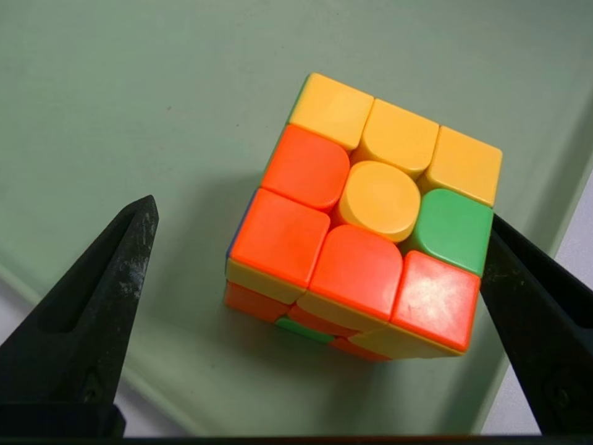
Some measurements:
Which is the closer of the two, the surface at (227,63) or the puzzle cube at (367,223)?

The puzzle cube at (367,223)

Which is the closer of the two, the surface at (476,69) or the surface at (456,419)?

The surface at (456,419)

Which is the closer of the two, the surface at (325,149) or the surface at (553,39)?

The surface at (325,149)

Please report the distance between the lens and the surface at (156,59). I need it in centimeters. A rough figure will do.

16 centimetres

